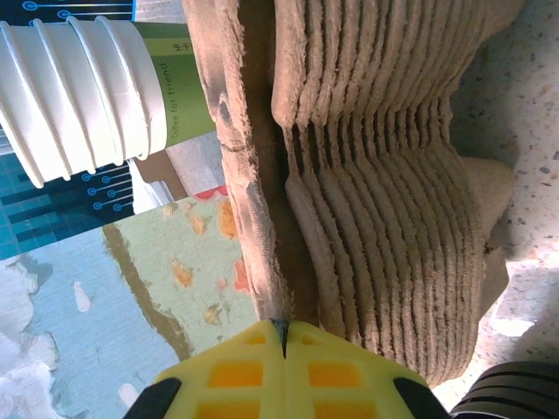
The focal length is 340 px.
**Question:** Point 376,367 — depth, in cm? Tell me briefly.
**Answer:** The camera is separated from point 376,367 by 6.6 cm.

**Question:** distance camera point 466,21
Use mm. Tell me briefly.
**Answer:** Point 466,21 lies at roughly 92 mm from the camera.

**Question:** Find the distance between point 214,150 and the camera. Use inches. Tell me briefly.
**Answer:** The distance from the camera to point 214,150 is 16.4 in.

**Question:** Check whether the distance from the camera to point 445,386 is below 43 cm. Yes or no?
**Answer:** Yes.

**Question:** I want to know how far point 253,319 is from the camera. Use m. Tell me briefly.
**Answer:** Along the camera's viewing axis, point 253,319 is 0.277 m out.

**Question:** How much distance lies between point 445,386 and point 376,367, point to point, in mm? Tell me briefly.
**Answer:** The 3D distance between point 445,386 and point 376,367 comes to 197 mm.

